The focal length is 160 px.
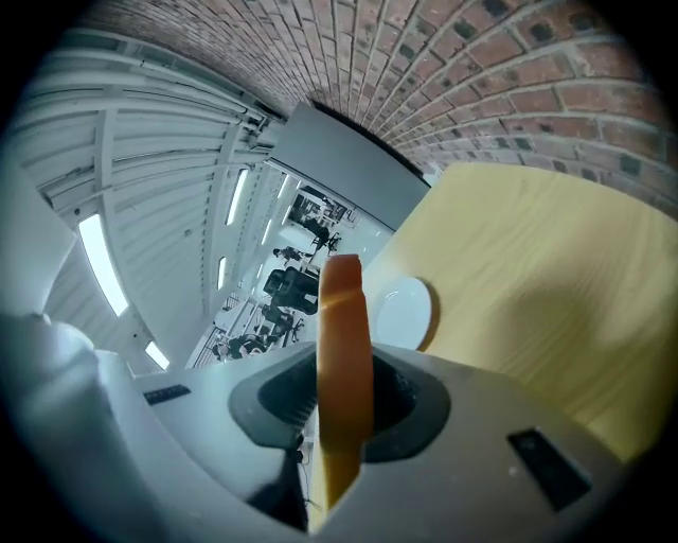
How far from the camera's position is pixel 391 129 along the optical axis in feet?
2.517

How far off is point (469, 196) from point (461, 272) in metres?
0.150

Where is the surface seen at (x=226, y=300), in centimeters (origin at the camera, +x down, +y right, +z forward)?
(108.5, -368.5, 449.6)

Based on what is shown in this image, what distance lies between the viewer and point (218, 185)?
7.674 feet

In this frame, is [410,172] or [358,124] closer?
[358,124]

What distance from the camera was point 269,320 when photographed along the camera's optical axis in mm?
3690

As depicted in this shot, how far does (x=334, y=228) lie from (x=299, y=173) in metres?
3.561

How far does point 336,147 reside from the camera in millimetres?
1078

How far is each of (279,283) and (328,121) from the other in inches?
67.71

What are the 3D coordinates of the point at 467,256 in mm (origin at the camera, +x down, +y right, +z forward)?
(-16, 183, 195)

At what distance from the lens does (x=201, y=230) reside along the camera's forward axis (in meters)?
2.714

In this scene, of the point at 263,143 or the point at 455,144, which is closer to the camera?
the point at 455,144

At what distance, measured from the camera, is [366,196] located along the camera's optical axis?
1293 millimetres

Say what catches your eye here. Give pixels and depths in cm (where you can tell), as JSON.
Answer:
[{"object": "plate", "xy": [402, 315], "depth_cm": 25.1}, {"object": "bread", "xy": [342, 319]}]

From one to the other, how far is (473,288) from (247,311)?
5.589 m

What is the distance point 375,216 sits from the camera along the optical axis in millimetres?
1393

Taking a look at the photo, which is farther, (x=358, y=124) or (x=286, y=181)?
(x=286, y=181)

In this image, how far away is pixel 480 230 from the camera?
0.187m
